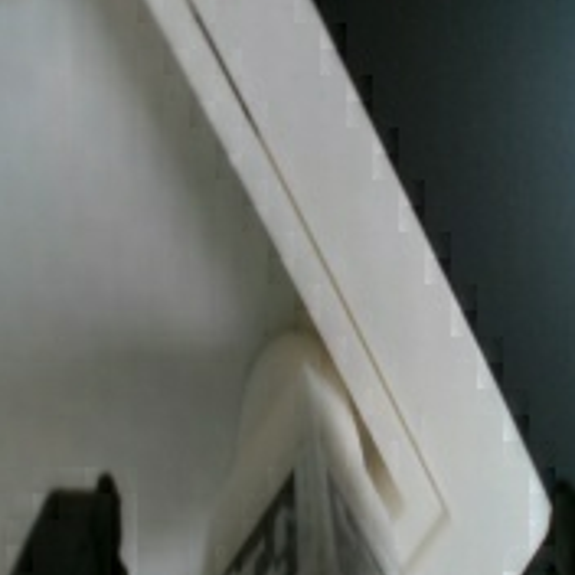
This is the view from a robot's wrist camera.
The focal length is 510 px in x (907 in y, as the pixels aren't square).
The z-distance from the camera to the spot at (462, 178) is 14.7 cm.
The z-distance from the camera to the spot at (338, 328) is 12.1 cm.
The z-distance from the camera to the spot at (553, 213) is 14.9 cm.
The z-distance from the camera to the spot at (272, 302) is 14.7 cm.
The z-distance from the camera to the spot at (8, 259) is 14.5 cm.
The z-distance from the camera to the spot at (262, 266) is 14.6 cm.
